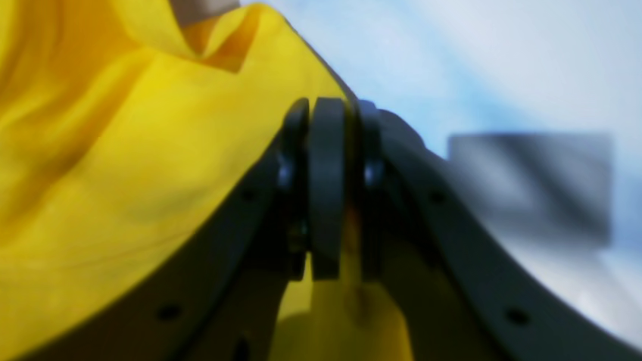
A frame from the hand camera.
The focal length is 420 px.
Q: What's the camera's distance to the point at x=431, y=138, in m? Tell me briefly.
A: Relative to the camera, the point at x=431, y=138 sits at a depth of 0.122 metres.
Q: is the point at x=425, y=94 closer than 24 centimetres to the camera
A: yes
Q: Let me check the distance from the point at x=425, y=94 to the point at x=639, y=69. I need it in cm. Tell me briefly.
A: The estimated distance from the point at x=639, y=69 to the point at x=425, y=94 is 5.5 centimetres.
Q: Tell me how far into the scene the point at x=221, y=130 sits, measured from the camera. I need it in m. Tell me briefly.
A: Relative to the camera, the point at x=221, y=130 sits at a depth of 0.131 metres.
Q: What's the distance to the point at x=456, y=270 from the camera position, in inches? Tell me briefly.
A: Seen from the camera, the point at x=456, y=270 lies at a depth of 2.5 inches.
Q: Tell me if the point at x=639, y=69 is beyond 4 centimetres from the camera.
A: yes
